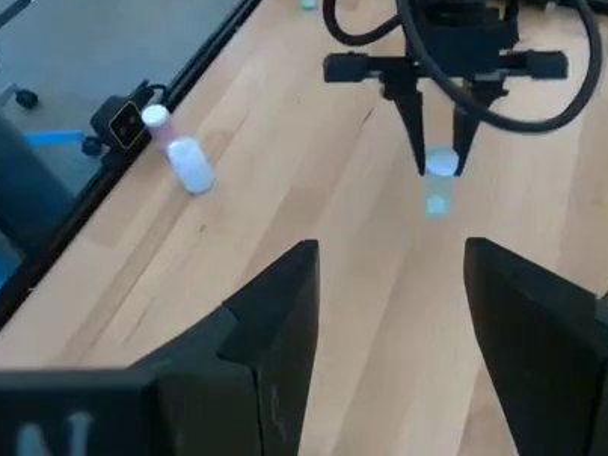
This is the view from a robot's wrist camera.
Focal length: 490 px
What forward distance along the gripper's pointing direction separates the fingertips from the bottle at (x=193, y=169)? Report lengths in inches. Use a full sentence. Counting only the direction the gripper points, the bottle at (x=193, y=169) is ahead of the jaw tips by 15.2 inches.
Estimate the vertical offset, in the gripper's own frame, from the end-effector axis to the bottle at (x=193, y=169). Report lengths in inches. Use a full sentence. For the arm to point straight at the bottle at (x=193, y=169), its up/down shift in gripper coordinates is 4.4 inches down.
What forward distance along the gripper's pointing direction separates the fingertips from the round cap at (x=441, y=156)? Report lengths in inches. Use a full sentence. Counting only the direction the gripper points, the round cap at (x=441, y=156) is ahead of the jaw tips by 11.0 inches.
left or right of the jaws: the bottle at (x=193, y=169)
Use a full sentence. Compared with the jaws, the bottle at (x=193, y=169) is off to the left.
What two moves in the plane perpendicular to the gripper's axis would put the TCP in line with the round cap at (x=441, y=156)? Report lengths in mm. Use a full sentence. Aligning the claw with the round cap at (x=441, y=156) in the tool frame takes 60 millimetres to the right and 63 millimetres down.
